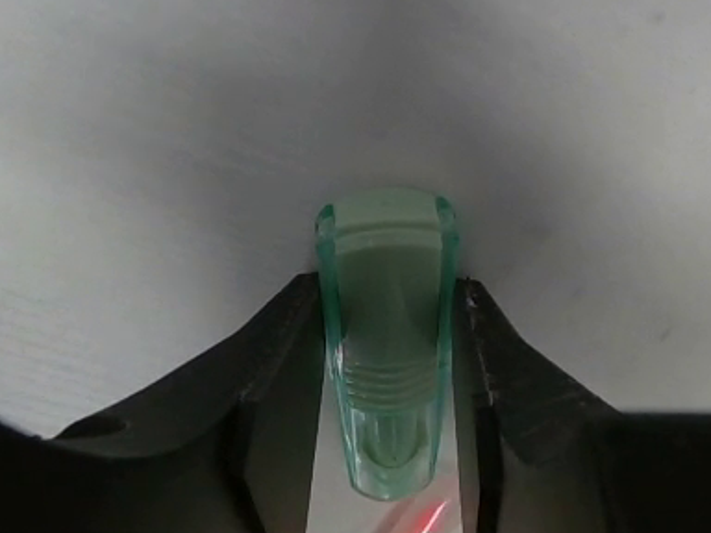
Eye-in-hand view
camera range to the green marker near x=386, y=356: 0.14m.
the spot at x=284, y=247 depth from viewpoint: 0.15m.
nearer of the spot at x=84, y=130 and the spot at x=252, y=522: The spot at x=252, y=522.
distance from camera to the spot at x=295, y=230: 0.14m.
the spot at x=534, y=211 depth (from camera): 0.14m.
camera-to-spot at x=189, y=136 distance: 0.13m.
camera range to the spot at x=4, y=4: 0.12m.
